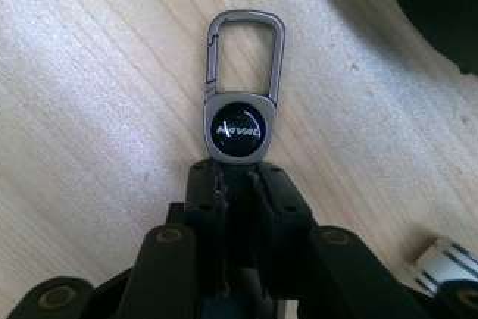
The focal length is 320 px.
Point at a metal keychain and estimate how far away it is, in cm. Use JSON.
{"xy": [239, 112], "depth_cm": 8.0}
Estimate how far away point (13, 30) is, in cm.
9.3
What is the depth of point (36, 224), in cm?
11.2
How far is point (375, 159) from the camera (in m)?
0.104
